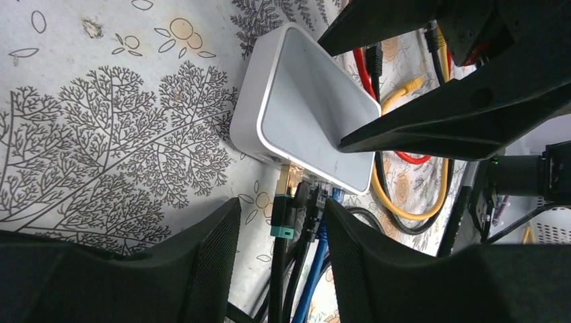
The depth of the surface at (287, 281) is 17.5 centimetres.
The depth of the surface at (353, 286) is 8.0 centimetres.
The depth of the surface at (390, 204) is 24.0 centimetres.
